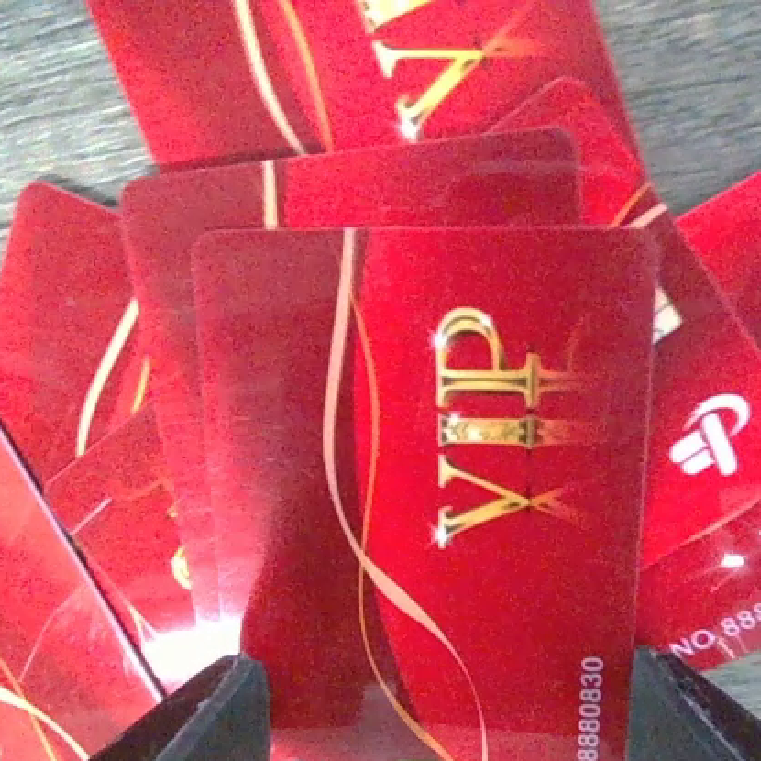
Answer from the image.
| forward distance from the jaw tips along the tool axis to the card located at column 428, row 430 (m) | 0.008 |
